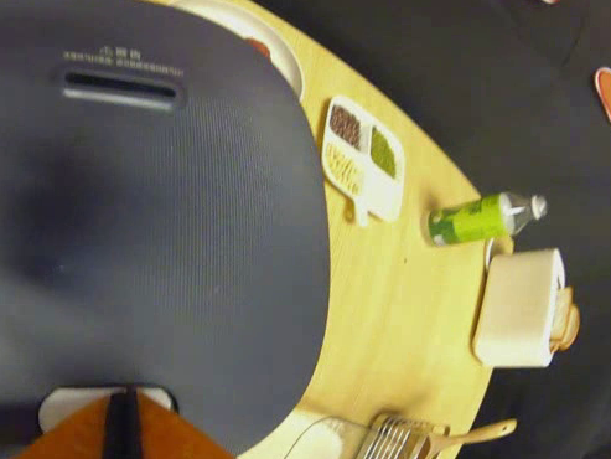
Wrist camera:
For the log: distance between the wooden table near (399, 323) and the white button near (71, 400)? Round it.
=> Measured point to point, the wooden table near (399, 323) and the white button near (71, 400) are 0.50 m apart.
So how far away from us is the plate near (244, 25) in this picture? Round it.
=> The distance between the camera and the plate near (244, 25) comes out to 0.48 m.
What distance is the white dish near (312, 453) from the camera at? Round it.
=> In camera coordinates, the white dish near (312, 453) has a depth of 0.41 m.
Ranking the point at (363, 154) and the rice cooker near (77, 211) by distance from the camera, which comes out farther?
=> Comparing how far the point at (363, 154) and the rice cooker near (77, 211) are from the camera, the farther is the point at (363, 154).
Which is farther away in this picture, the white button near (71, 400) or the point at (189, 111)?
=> In this photo, of the white button near (71, 400) and the point at (189, 111), the more distant one is the point at (189, 111).
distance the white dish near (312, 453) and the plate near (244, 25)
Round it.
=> The distance of the white dish near (312, 453) from the plate near (244, 25) is about 0.62 m.
